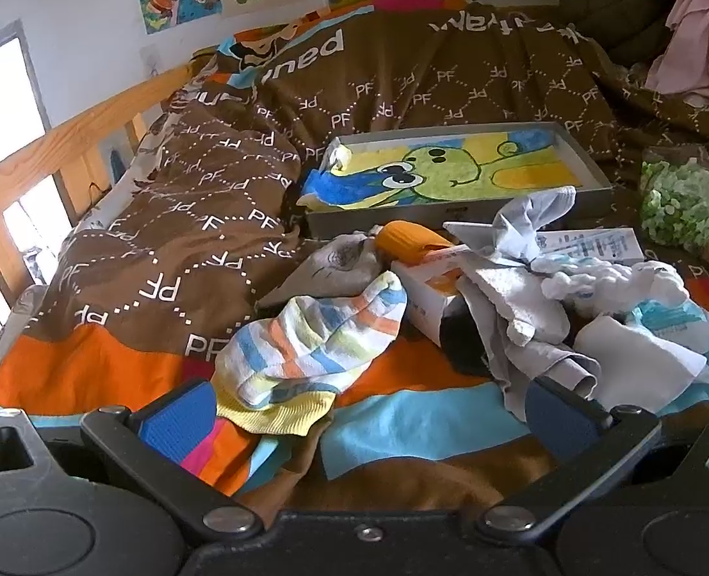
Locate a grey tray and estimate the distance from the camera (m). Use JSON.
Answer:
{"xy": [590, 203], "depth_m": 0.482}

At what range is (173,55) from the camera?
1.25 meters

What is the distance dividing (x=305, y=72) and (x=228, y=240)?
53.4cm

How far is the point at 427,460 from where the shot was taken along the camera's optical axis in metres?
0.27

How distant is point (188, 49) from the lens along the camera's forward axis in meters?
1.24

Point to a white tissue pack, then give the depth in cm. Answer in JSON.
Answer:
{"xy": [654, 337], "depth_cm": 27.1}

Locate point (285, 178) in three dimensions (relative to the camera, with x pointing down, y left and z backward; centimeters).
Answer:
(-14.3, 9.1, -61.2)

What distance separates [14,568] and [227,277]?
1.267 ft

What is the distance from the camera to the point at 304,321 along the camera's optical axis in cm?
32.6

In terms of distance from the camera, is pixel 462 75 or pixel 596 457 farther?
pixel 462 75

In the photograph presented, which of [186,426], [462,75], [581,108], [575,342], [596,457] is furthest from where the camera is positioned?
[462,75]

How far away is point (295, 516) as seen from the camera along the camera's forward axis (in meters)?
0.06

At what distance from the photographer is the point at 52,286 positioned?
37.9 centimetres

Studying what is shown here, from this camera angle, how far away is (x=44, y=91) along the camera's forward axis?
1.29m

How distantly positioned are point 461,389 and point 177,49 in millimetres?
1352

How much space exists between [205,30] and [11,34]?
767 millimetres

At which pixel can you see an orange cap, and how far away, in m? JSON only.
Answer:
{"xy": [407, 241], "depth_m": 0.389}

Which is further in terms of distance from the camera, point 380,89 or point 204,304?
point 380,89

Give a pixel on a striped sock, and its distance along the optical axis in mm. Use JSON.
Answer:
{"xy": [314, 337], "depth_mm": 318}

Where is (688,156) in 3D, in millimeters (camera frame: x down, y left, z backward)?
(-148, -384, -440)

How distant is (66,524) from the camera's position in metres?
0.05
